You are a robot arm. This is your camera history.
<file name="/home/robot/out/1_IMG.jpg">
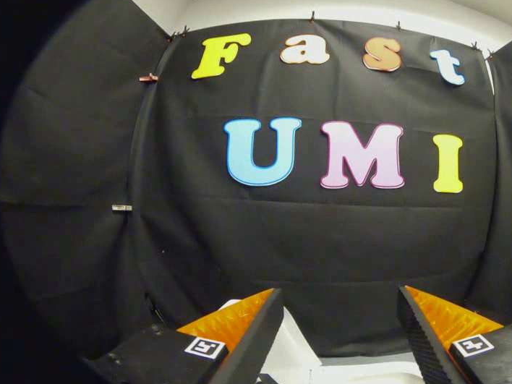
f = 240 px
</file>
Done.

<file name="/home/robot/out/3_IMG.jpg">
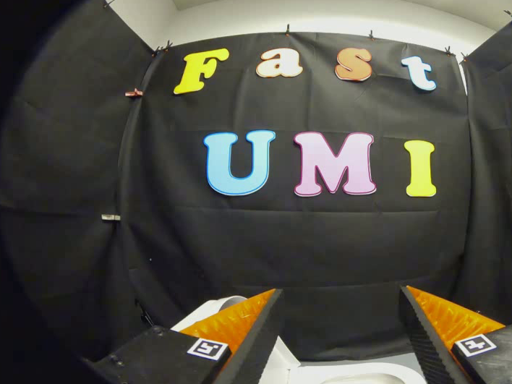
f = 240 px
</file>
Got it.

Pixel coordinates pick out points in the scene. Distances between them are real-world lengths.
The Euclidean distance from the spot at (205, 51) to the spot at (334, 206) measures 1199 mm.
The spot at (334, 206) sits 934 mm from the camera.
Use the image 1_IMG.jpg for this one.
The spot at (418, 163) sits 822 mm from the camera.
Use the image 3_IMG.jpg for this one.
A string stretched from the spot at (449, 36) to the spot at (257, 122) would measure 1580 mm.
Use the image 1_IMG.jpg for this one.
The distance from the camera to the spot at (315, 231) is 890 mm.
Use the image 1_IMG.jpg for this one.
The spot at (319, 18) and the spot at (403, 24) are 499 mm apart.
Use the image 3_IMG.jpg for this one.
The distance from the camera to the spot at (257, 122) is 1019 mm.
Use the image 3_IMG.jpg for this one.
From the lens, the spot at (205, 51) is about 1114 mm away.
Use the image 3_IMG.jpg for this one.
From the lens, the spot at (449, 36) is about 895 mm away.
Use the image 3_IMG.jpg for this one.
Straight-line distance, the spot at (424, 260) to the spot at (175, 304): 1292 mm.
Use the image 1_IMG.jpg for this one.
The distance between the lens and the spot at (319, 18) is 937 mm.
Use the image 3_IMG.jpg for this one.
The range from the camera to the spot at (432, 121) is 899 mm.
